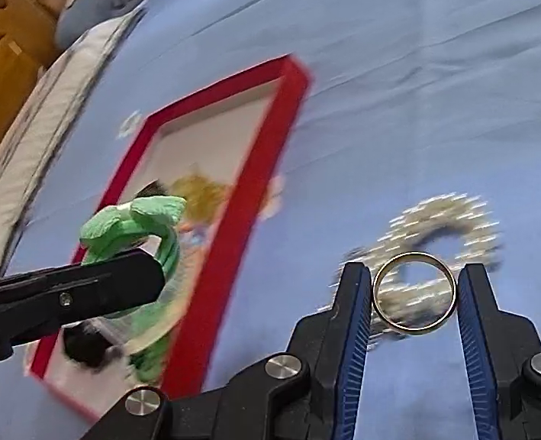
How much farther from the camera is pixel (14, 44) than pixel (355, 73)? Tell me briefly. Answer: Just about 0.797 m.
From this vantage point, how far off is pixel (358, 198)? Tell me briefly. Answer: Depth: 0.258 m.
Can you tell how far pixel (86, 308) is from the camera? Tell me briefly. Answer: Its depth is about 0.164 m.
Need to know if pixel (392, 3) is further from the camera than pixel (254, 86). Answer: no
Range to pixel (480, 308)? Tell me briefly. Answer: I'd estimate 0.097 m.
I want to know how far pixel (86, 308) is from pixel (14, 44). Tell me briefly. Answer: It comes to 1.264 m.
